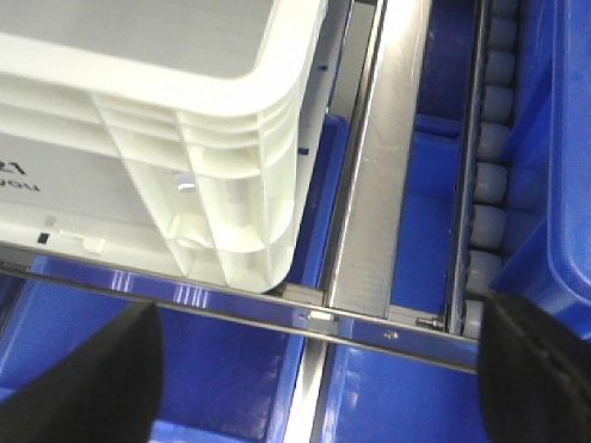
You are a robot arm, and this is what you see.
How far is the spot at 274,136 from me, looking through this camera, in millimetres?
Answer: 219 millimetres
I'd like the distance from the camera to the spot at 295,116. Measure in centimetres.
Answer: 23.1 centimetres
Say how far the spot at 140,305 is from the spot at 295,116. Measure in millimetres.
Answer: 133 millimetres
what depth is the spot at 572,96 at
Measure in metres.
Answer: 0.271 metres
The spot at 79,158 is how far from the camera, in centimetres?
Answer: 27.4 centimetres
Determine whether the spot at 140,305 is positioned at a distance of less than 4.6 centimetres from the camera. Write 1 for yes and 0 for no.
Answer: 0
